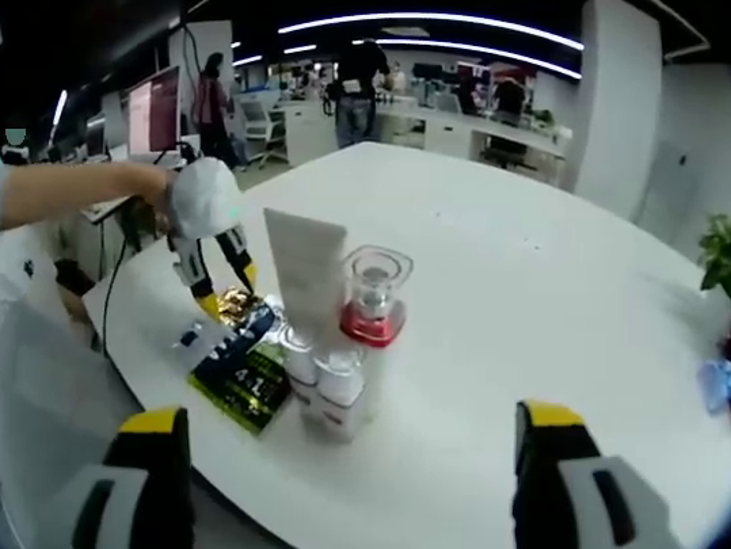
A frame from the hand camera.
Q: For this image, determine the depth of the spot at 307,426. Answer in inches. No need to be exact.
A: 9 in
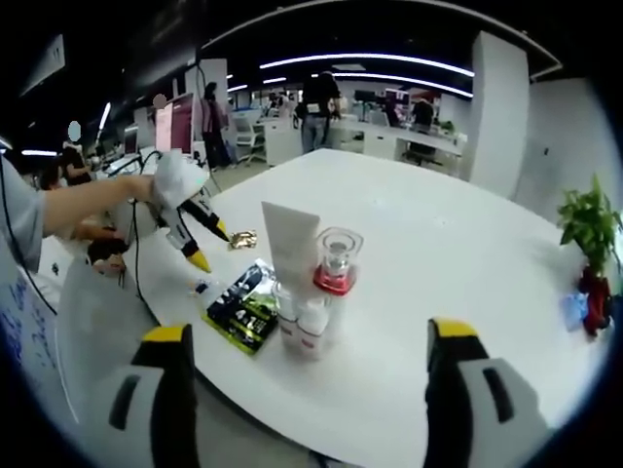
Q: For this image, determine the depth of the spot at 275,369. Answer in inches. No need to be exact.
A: 9 in
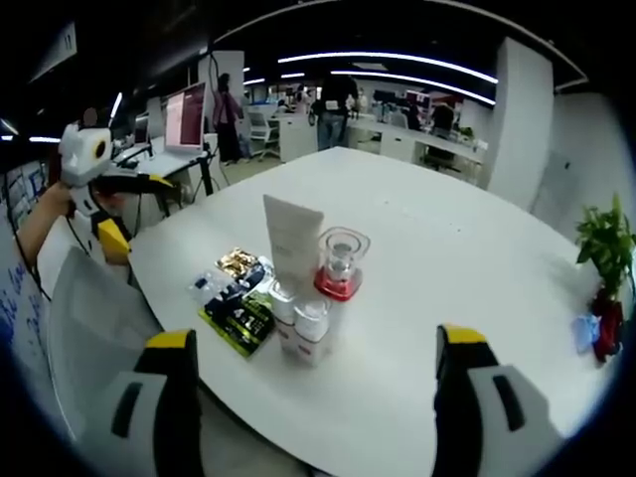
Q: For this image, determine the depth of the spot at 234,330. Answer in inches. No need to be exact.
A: 10 in
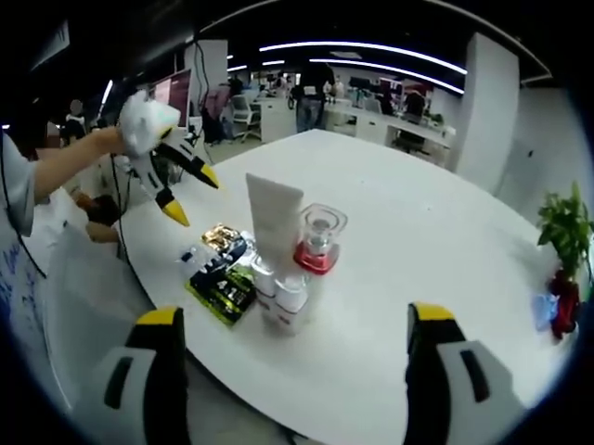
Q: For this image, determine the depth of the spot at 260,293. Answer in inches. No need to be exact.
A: 8 in
